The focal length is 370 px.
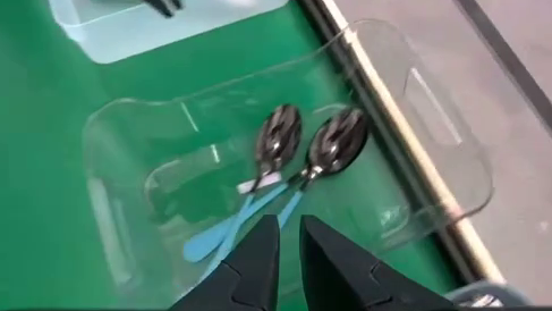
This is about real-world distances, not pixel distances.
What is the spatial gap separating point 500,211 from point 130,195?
1287 mm

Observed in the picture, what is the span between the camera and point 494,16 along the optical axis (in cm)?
159.3

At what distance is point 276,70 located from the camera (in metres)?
0.404

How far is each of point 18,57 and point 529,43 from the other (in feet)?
5.838

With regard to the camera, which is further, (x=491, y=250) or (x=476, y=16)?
(x=476, y=16)

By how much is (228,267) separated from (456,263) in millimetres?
316

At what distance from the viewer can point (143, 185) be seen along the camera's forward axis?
0.343 m

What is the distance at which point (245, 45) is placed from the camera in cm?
41.4

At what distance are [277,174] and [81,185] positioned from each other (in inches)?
7.30

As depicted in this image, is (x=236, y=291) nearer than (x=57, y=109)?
Yes

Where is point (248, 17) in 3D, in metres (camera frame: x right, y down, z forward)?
(-0.032, -0.157, 0.429)

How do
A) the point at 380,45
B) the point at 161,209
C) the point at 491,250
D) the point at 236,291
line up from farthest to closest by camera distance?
the point at 491,250, the point at 161,209, the point at 380,45, the point at 236,291

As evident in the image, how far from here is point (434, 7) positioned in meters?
1.607

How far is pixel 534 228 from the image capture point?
1.241 m

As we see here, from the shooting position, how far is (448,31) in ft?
5.105

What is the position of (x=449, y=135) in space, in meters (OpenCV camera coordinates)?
(0.131, -0.015, 0.285)

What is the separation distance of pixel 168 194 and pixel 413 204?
230 mm

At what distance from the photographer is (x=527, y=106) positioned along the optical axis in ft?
4.697

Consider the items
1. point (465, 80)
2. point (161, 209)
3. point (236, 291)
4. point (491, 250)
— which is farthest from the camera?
point (465, 80)

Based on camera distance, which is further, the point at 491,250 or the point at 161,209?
the point at 491,250

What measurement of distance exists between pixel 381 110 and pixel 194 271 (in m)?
0.238

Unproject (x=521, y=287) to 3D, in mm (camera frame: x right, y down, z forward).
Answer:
(770, 414, 1160)

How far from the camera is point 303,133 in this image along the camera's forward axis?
374 mm
